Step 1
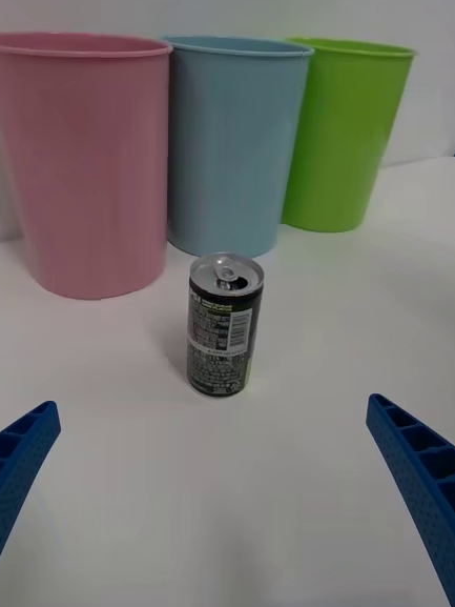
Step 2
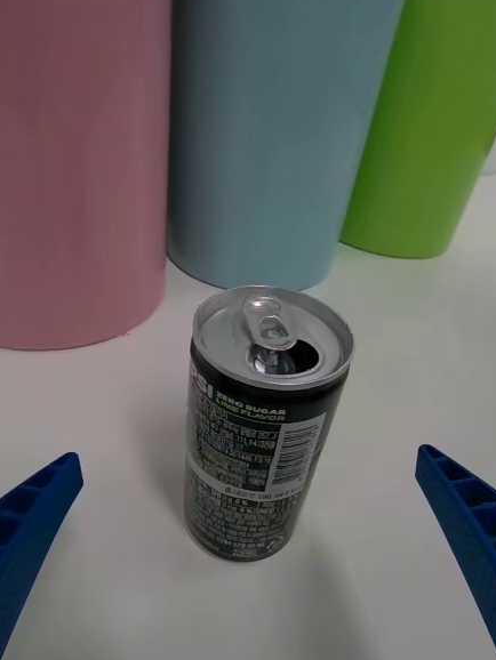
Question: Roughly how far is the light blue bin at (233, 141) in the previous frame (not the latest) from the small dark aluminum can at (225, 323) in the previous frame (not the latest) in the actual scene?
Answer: About 8.7 inches.

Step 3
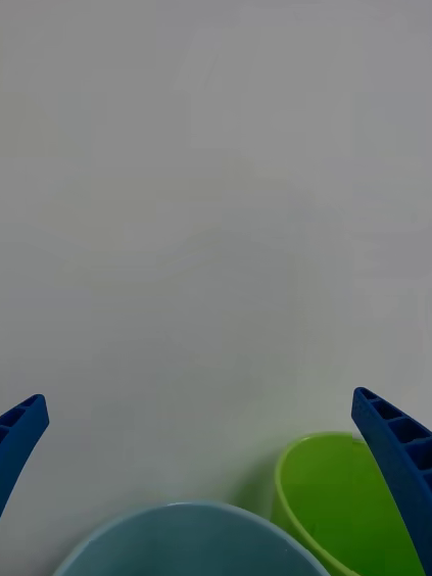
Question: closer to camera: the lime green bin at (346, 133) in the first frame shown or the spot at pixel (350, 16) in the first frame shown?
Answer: the lime green bin at (346, 133) in the first frame shown

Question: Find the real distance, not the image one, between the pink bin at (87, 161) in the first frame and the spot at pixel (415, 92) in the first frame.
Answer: Around 26.4 inches, point to point.

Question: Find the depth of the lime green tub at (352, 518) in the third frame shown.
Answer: That's 14.8 inches.

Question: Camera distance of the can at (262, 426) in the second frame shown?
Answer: Approximately 5.3 inches.

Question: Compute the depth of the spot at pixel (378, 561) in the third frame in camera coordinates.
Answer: The spot at pixel (378, 561) in the third frame sits about 14.6 inches away.

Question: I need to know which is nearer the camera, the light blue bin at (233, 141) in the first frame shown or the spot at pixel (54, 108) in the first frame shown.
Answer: The spot at pixel (54, 108) in the first frame shown is the nearer one.

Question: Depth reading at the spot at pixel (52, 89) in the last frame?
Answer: I'd estimate 7.8 inches.

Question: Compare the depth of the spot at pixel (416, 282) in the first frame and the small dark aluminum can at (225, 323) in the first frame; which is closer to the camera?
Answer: The closer one is the small dark aluminum can at (225, 323) in the first frame.

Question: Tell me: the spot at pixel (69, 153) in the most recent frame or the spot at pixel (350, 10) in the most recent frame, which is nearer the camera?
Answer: Pretty sure it's the spot at pixel (69, 153) in the most recent frame.

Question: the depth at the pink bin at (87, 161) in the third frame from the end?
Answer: Somewhere near 13.4 inches.

